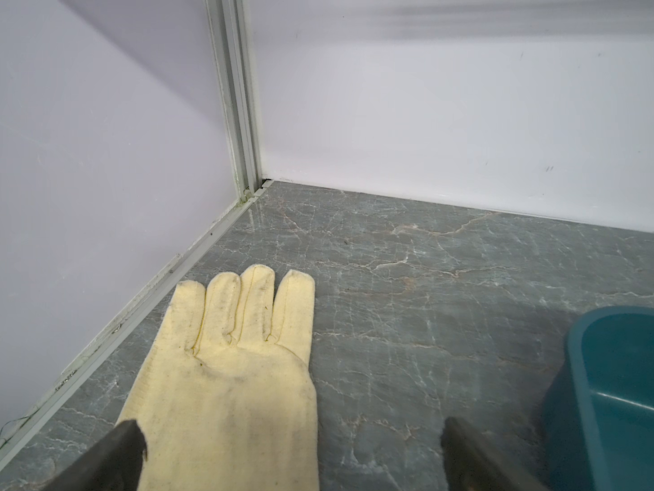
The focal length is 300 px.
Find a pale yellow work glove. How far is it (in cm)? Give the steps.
Location: (232, 397)
Opposite edges: (124, 406), (316, 401)
Apparent span = √((316 − 124)² + (406 − 401)²) = 192 px
True span ≈ 13.5 cm
Distance = focal length × true span ÷ apparent span = 300 × 13.5 ÷ 192 = 21.1 cm
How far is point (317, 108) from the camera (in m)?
0.42
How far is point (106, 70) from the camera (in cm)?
27.8
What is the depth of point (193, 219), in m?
0.42
